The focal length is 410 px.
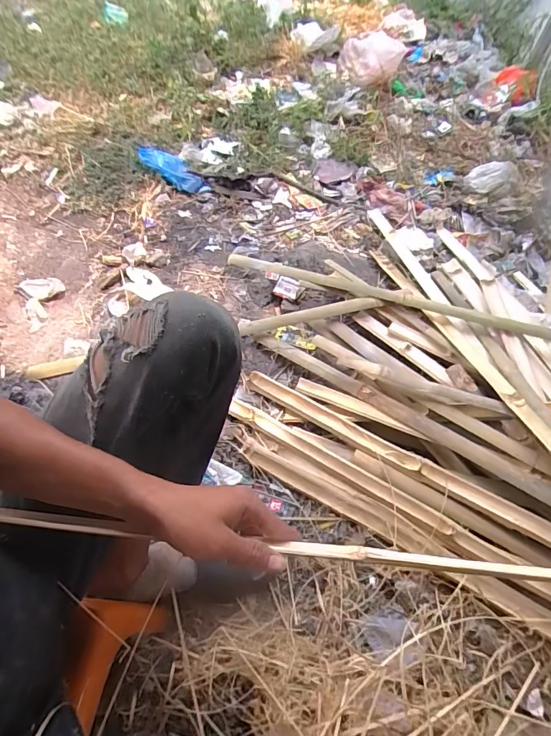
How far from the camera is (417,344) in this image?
3.172ft

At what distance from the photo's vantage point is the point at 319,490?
0.790 metres

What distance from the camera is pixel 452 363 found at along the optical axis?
0.925m

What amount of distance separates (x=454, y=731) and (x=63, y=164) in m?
1.583

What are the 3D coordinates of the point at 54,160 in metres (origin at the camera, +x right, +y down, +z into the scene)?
(-0.679, -0.637, 1.258)

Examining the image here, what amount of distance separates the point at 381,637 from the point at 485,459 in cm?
36.0

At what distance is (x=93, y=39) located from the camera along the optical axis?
5.437ft

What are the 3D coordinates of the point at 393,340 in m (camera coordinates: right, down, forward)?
(0.284, -0.067, 0.987)

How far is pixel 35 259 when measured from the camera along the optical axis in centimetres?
105.5

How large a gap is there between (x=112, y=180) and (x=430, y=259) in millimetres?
969

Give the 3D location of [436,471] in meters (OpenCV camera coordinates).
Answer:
(0.303, 0.195, 0.771)

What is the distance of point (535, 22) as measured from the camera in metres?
2.044

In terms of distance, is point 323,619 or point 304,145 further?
point 304,145

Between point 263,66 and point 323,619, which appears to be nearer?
point 323,619

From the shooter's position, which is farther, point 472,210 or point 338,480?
point 472,210

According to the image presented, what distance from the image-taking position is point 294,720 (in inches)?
21.99

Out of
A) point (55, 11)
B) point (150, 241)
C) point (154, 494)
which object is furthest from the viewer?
point (55, 11)

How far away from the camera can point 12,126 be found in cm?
135.6

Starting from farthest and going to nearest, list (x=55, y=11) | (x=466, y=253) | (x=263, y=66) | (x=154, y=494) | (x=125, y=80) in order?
1. (x=55, y=11)
2. (x=263, y=66)
3. (x=125, y=80)
4. (x=466, y=253)
5. (x=154, y=494)

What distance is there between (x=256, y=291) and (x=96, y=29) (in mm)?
1488

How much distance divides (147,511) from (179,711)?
18.01 inches

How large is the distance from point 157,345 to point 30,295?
753 millimetres

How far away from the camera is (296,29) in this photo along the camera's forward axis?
5.424ft
